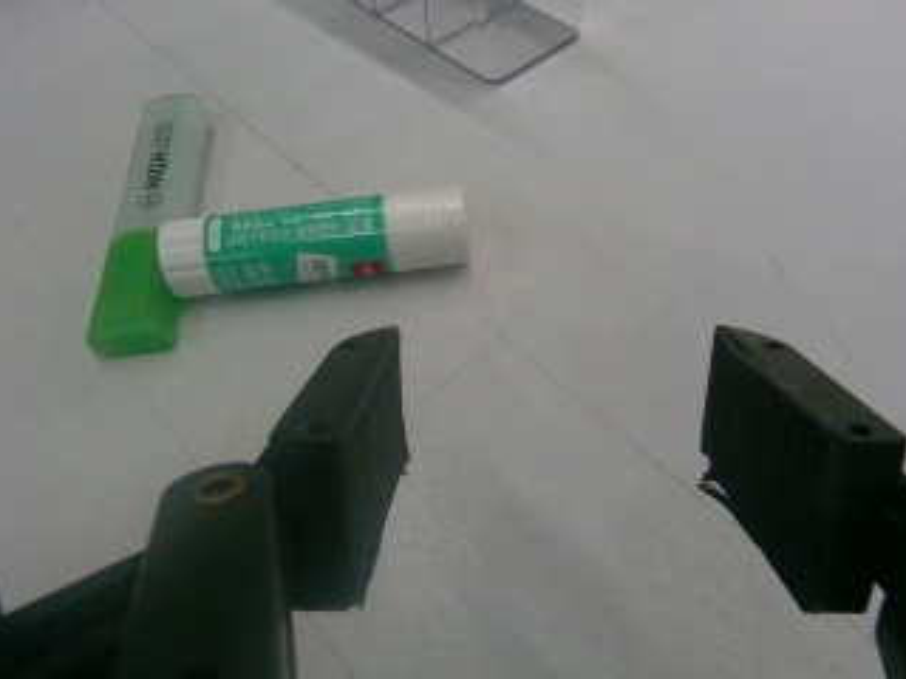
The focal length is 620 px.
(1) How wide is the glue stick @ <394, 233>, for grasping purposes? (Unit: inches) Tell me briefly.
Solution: To fit around the glue stick @ <394, 233>, the fingers should spread 1.0 inches.
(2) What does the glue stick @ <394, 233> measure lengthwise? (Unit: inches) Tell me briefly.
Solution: Physically, the glue stick @ <394, 233> is about 3.7 inches in length.
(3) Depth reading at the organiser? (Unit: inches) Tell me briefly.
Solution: Seen from the camera, the organiser lies at a depth of 11.3 inches.
